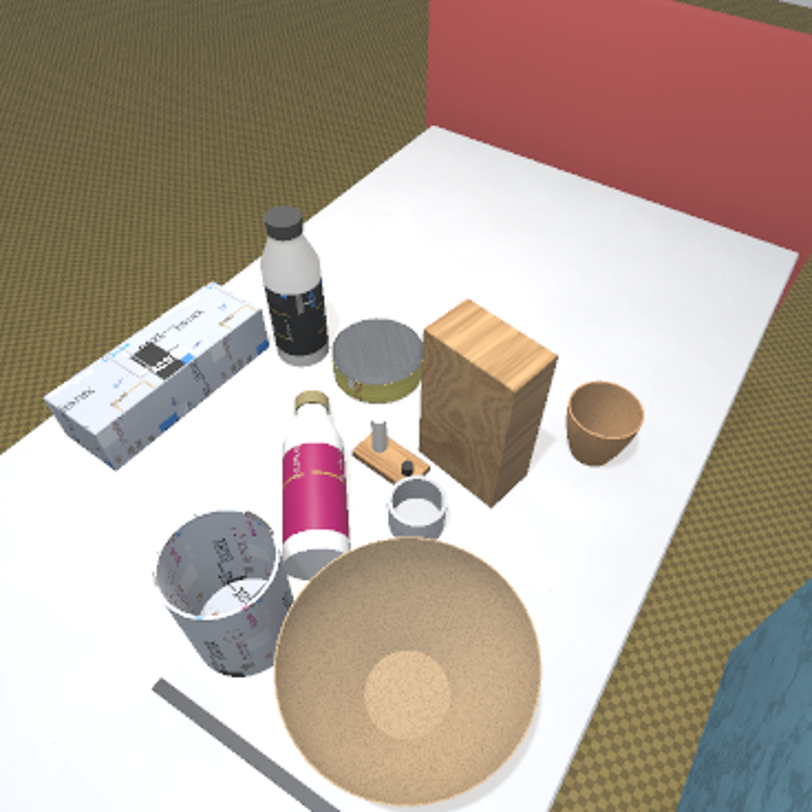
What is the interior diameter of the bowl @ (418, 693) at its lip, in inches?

6.1

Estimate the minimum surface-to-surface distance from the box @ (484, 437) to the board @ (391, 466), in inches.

0.3

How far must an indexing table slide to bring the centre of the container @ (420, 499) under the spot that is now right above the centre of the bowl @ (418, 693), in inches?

5.3

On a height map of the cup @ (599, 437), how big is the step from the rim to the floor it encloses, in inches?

2.1

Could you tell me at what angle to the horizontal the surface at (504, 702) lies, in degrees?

56

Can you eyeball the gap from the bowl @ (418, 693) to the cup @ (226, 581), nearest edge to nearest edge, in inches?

0.4

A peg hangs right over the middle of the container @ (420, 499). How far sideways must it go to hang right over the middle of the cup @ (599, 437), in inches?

6.8

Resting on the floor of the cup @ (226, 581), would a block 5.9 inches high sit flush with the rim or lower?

nope

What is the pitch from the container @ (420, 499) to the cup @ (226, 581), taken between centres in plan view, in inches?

5.9

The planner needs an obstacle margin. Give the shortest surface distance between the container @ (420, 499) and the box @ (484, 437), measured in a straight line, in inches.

1.1

